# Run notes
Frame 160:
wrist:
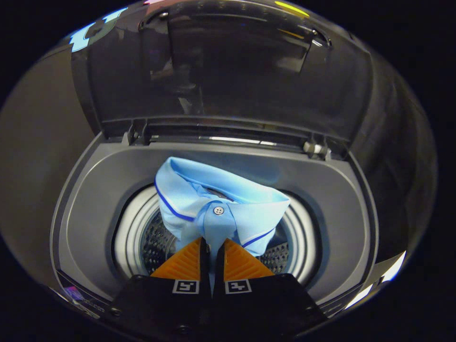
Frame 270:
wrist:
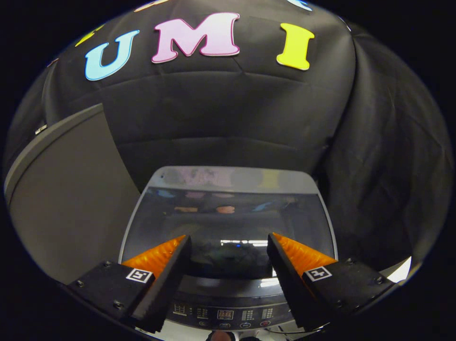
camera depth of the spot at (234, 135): 0.664 m
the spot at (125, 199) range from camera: 0.287 m
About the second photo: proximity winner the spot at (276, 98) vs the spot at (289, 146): The spot at (276, 98)
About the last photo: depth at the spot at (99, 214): 0.195 m
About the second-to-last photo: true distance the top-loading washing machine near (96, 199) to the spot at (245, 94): 0.227 m
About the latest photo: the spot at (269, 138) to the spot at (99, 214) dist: 0.686 m
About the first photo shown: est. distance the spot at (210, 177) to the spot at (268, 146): 0.086 m
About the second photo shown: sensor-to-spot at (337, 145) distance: 0.634 m
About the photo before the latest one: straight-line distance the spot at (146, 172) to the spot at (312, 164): 0.222 m
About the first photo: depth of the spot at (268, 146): 0.191 m
